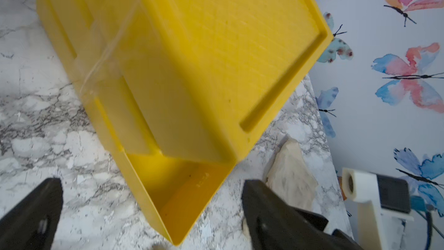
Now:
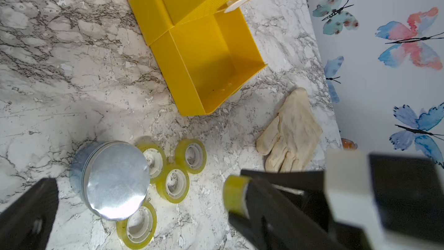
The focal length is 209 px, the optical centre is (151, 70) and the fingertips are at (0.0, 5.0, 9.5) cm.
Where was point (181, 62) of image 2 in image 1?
[140, 184]
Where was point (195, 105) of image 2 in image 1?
[161, 230]
